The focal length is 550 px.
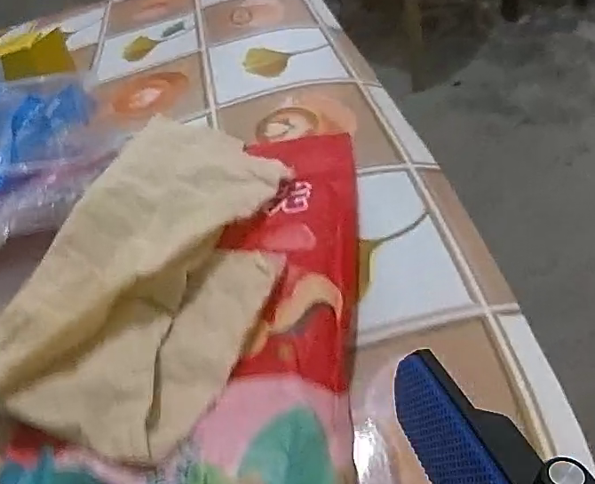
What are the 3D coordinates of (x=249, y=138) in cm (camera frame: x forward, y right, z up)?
(32.1, -2.8, 6.2)

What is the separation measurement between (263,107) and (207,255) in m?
0.147

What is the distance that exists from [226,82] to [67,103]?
13.1 cm

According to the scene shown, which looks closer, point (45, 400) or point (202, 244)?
point (45, 400)

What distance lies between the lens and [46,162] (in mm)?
255

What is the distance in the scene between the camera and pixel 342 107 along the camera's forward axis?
12.89 inches

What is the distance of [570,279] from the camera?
75.2 cm

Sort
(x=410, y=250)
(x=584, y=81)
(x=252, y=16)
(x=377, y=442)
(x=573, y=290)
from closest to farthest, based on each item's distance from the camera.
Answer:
(x=377, y=442)
(x=410, y=250)
(x=252, y=16)
(x=573, y=290)
(x=584, y=81)

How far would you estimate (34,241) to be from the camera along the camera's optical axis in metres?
0.235

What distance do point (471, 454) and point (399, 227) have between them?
0.168 meters

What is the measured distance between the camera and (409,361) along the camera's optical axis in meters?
0.111

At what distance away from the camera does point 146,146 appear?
0.269 m

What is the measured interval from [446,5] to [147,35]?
3.807ft

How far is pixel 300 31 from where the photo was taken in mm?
409

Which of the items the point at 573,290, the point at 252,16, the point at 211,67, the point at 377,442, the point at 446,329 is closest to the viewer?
the point at 377,442

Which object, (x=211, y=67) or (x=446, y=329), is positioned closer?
(x=446, y=329)

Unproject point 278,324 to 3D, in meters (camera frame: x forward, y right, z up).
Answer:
(0.198, -0.006, -0.030)

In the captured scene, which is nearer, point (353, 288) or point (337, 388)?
point (337, 388)

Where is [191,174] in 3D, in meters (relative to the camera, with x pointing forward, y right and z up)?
(0.256, -0.050, 0.032)

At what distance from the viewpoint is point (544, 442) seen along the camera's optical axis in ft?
0.554

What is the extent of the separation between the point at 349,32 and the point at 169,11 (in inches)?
37.38

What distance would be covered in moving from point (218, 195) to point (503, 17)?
1340 millimetres

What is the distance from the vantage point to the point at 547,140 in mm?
961
